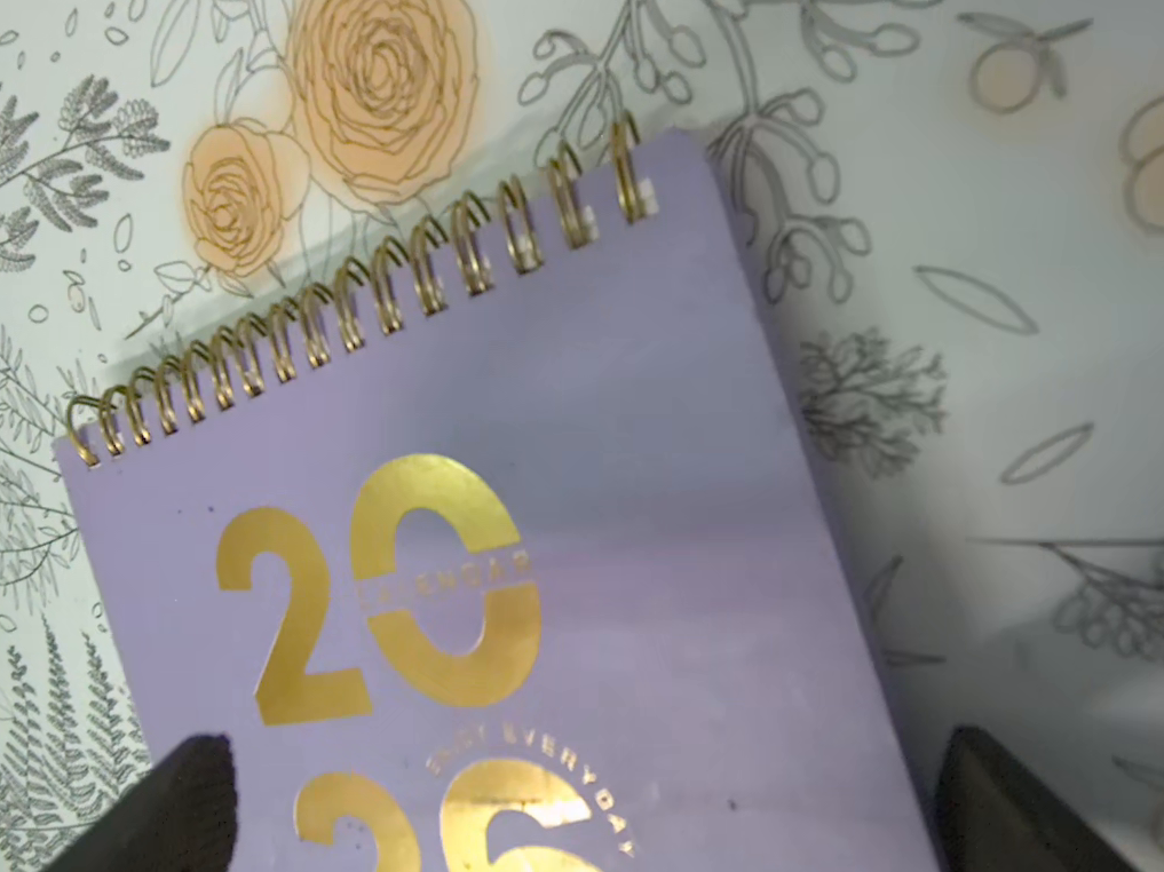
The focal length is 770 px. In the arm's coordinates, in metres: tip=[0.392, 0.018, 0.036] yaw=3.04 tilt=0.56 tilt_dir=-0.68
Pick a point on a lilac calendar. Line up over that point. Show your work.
Lilac calendar: at (474, 572)
Spot straight below the gripper: (624, 710)
Offset right in the image ≈ -0.025 m
Offset up in the image ≈ 0.014 m
Image right, in the arm's axes = (cos(yaw), sin(yaw)) = (cos(3.04), sin(3.04)) = (-0.995, 0.101)
Image up, in the arm's axes = (-sin(yaw), cos(yaw)) = (-0.101, -0.995)
Move = offset right × image right + offset up × image up = -0.025 × (-0.995, 0.101) + 0.014 × (-0.101, -0.995) = (0.023, -0.016) m
New position = tip + move = (0.392, 0.018) + (0.023, -0.016) = (0.415, 0.002) m
Distance to move = √(0.023² + (-0.016)²) = 0.028 m
Already lined up (within 0.02 m)? 0.028 ≥ 0.02, so no
